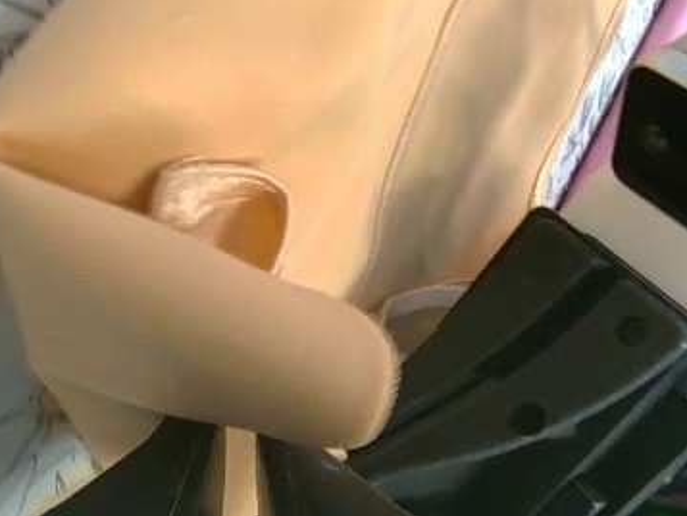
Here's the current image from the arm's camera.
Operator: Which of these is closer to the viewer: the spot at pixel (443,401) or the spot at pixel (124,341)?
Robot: The spot at pixel (124,341)
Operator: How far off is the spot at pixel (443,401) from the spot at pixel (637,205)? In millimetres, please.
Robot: About 76 millimeters
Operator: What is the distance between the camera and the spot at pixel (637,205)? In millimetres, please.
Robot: About 217 millimeters
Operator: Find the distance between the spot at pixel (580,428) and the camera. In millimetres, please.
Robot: About 196 millimeters
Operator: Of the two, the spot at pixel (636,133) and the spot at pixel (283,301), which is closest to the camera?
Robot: The spot at pixel (283,301)
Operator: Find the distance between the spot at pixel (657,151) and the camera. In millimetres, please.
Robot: About 206 millimeters
